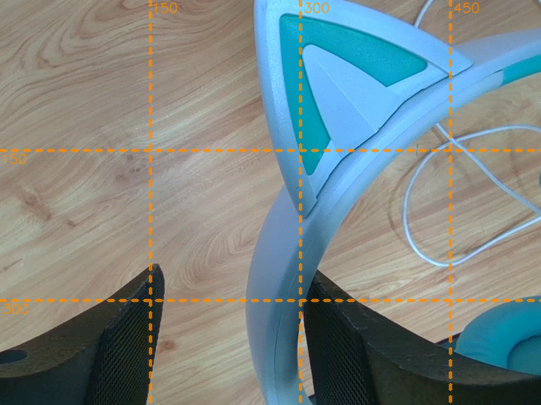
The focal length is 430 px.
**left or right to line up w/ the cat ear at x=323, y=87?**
Right.

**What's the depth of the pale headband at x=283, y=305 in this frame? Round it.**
4 inches.

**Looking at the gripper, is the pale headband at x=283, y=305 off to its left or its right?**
Right.

